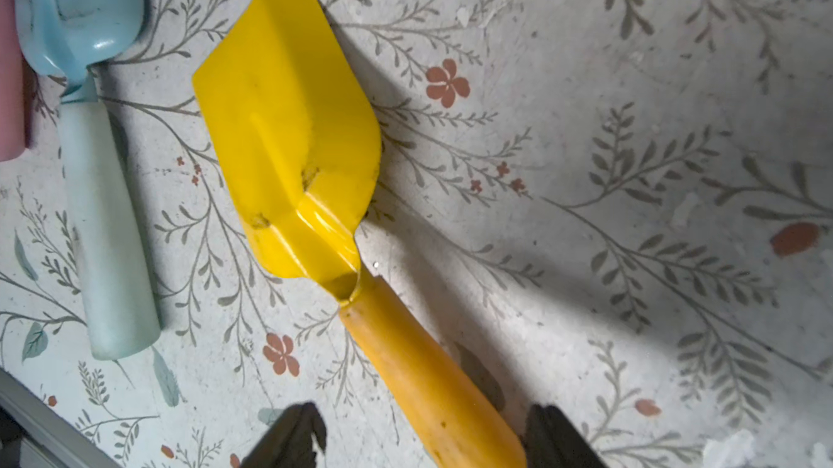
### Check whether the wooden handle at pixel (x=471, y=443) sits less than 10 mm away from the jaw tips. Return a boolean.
False

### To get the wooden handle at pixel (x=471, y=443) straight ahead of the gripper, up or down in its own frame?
To aim directly at the wooden handle at pixel (x=471, y=443), the end effector must shift, in its own frame, down.

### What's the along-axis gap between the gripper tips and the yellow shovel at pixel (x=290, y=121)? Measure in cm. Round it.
6 cm ahead.

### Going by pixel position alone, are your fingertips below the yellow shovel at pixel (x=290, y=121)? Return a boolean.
True.

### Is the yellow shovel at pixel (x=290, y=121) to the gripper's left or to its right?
Confirmed: left.

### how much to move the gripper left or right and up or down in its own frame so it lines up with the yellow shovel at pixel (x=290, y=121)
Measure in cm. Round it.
The gripper should go 4 cm to the left and 5 cm up.

